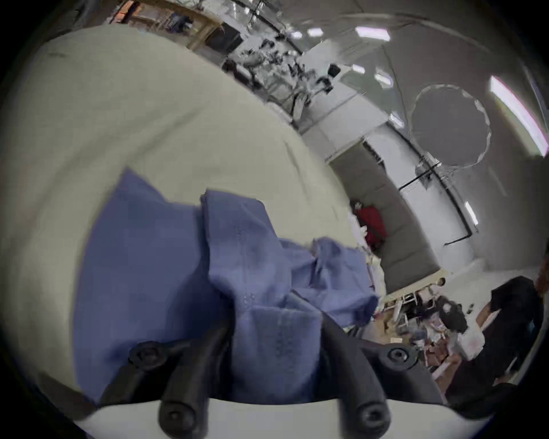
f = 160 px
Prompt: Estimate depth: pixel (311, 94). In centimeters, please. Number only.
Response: 191.0

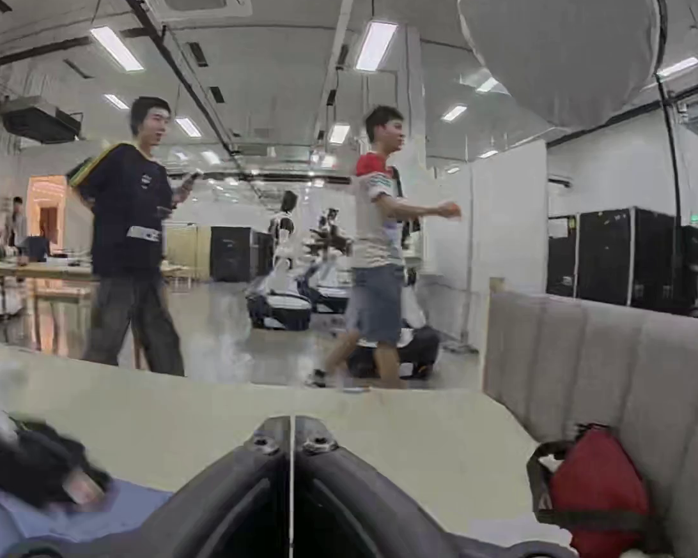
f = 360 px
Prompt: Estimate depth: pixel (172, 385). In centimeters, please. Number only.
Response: 101.9

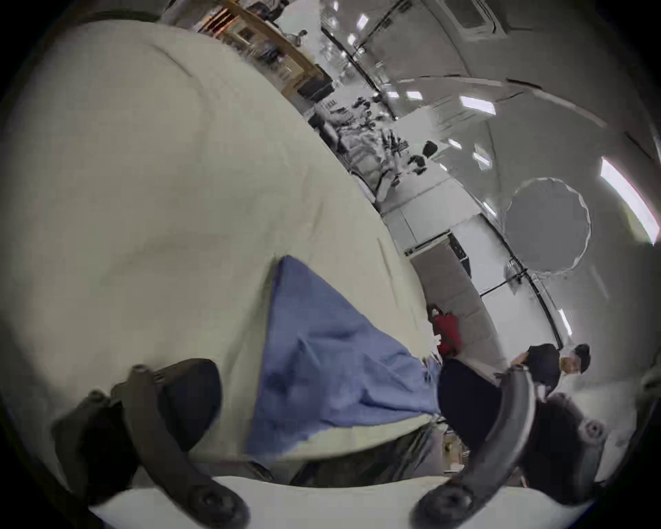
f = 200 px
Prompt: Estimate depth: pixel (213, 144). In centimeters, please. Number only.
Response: 17.1

